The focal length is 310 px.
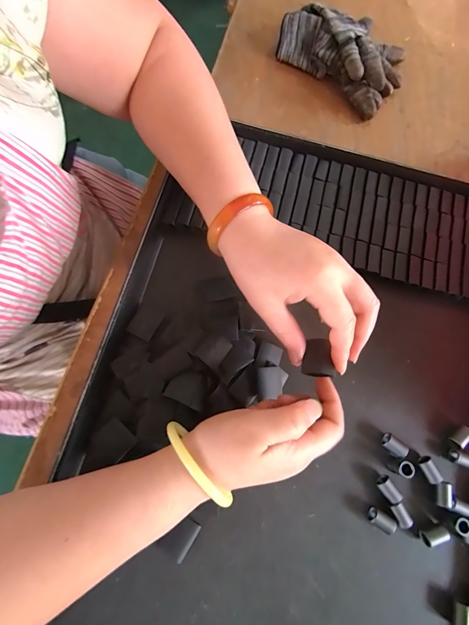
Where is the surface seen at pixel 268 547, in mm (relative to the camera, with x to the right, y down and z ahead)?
(29, 201, 270)

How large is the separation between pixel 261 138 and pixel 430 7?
15.11 inches

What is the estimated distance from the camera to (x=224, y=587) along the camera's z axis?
26.0 cm

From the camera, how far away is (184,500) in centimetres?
20.4

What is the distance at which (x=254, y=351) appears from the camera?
0.31m

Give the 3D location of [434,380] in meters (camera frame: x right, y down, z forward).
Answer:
(0.207, 0.070, 0.326)

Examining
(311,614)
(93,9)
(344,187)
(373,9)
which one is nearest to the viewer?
(93,9)

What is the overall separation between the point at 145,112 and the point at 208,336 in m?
0.21

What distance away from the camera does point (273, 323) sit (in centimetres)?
24.7

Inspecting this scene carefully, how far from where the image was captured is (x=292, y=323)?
24.2cm

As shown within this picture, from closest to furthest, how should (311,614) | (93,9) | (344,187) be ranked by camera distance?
(93,9) < (311,614) < (344,187)

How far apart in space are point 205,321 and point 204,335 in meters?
0.02

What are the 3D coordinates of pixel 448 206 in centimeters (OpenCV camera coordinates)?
(24.7, -12.2, 36.3)

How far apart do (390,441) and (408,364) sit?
83mm

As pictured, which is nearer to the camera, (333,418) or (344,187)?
(333,418)

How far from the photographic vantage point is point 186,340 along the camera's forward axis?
29.7 cm

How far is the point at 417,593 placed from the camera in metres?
0.27

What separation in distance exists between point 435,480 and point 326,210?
0.29 meters

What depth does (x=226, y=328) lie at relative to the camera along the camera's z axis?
301 millimetres

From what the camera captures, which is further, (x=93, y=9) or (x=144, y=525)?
(x=93, y=9)

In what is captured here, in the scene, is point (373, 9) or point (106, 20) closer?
point (106, 20)

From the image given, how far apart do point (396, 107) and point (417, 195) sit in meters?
0.14

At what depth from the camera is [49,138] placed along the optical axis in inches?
10.47
